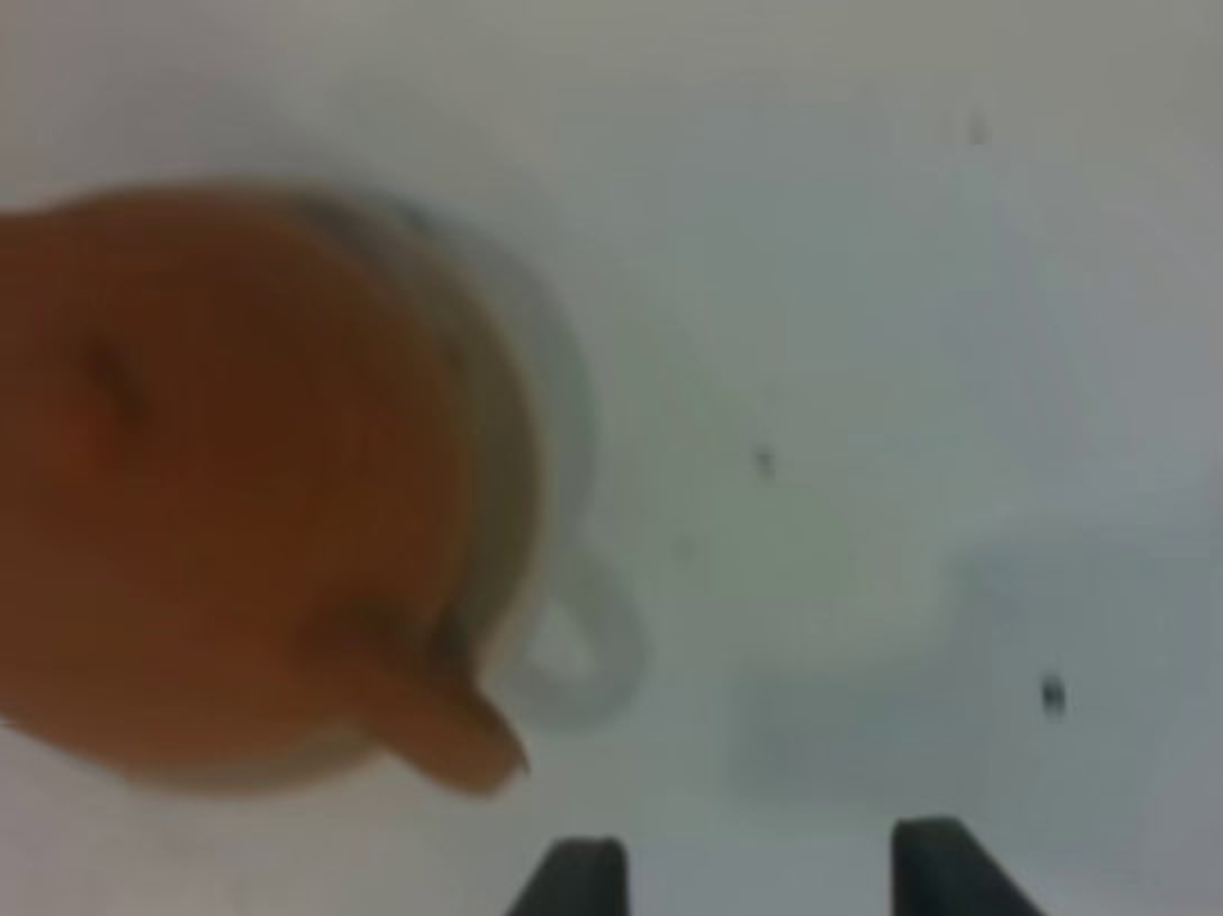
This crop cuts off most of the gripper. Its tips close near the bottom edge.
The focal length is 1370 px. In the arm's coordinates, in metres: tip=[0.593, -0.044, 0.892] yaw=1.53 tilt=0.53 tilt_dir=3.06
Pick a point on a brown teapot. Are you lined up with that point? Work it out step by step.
Brown teapot: at (222, 442)
Spot straight below the gripper: (677, 802)
Error right in the picture ≈ -0.067 m
Error up in the picture ≈ 0.054 m
Picture right, in the arm's axes = (cos(yaw), sin(yaw)) = (cos(1.53), sin(1.53)) = (0.041, 0.999)
Picture up, in the arm's axes = (-sin(yaw), cos(yaw)) = (-0.999, 0.041)
Move = error right × picture right + error up × picture up = -0.067 × (0.041, 0.999) + 0.054 × (-0.999, 0.041) = (-0.057, -0.065) m
Target = tip + move = (0.593, -0.044) + (-0.057, -0.065) = (0.536, -0.109) m
Distance to move = √((-0.057)² + (-0.065)²) = 0.086 m
Lined up (within 0.02 m)? 0.086 ≥ 0.02, so no
